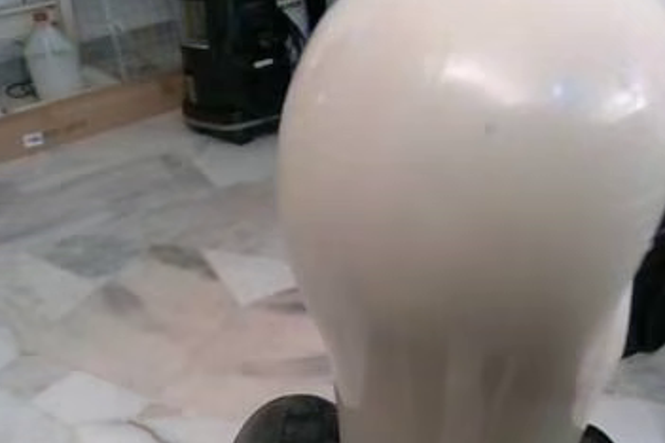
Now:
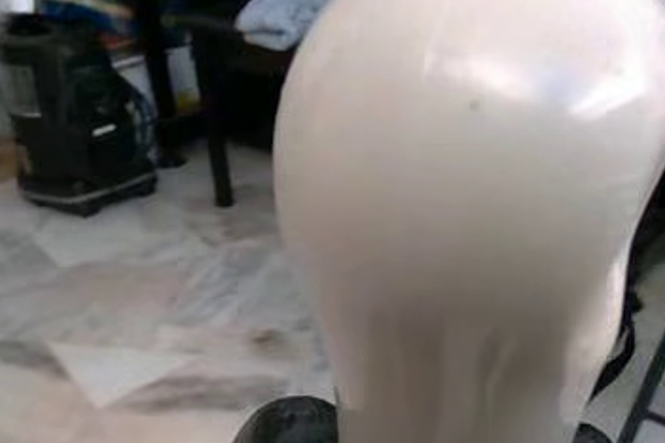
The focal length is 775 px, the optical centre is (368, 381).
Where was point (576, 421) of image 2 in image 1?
on the gripper
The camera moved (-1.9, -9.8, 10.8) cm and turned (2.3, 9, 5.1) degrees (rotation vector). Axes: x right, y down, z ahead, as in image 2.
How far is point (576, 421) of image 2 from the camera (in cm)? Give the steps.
Match in image 1: it moves with the camera, so can't triangulate
Depth ≈ 6.6 cm
